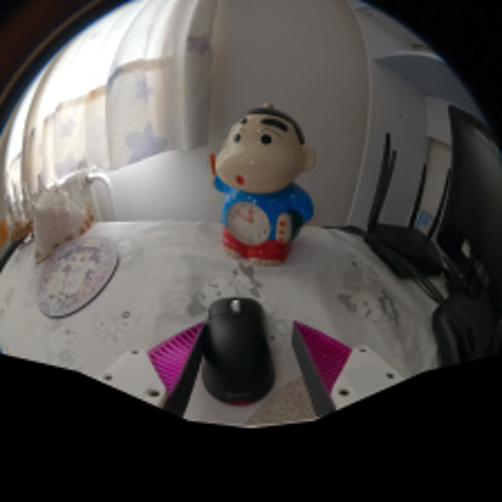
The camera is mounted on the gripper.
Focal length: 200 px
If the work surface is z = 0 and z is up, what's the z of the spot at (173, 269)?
0.0 inches.
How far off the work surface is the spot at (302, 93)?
12.1 inches.
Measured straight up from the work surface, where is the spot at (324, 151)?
5.4 inches.
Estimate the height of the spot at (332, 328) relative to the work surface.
0.0 inches.
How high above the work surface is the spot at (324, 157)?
4.7 inches.
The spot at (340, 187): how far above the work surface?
1.4 inches.
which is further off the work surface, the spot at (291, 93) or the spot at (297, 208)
The spot at (291, 93).
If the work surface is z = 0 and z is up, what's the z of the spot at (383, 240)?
1.4 inches.
